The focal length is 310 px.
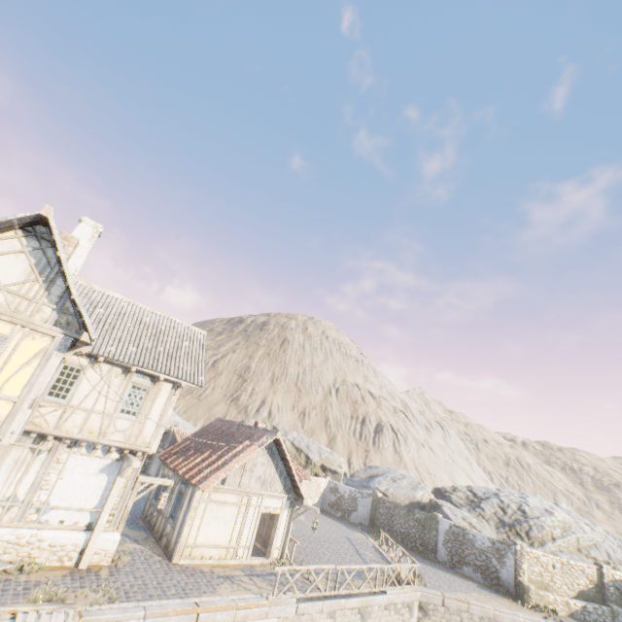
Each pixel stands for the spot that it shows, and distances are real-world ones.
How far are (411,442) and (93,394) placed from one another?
212 feet

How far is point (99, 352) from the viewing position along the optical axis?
39.2 ft

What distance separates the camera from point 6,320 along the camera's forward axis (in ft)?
27.7

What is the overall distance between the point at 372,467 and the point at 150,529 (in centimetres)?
2930

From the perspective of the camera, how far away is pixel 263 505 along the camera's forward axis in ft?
52.7

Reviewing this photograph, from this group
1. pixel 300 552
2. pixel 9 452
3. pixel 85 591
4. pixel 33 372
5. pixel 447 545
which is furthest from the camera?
pixel 447 545

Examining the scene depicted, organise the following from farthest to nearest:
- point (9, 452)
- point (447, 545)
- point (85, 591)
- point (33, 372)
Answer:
point (447, 545)
point (9, 452)
point (85, 591)
point (33, 372)

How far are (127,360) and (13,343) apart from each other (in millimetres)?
4287

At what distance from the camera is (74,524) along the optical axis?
11422 millimetres

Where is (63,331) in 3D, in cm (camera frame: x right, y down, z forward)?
(-729, 62, 916)

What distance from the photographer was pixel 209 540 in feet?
46.5

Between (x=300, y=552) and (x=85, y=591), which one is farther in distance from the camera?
(x=300, y=552)

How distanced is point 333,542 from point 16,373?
22.6m

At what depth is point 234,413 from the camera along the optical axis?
58969 millimetres

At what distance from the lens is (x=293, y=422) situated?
6103 cm

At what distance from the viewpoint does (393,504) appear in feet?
95.6

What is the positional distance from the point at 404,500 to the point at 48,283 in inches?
1354

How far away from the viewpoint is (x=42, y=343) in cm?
890

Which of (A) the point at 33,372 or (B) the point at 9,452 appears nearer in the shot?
(A) the point at 33,372

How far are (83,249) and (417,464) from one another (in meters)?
62.6

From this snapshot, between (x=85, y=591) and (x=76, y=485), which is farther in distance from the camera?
(x=76, y=485)

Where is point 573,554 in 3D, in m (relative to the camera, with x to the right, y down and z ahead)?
(22.00, 20.38, 26.03)

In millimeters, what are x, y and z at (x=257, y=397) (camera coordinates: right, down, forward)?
(-11198, 18057, 64562)
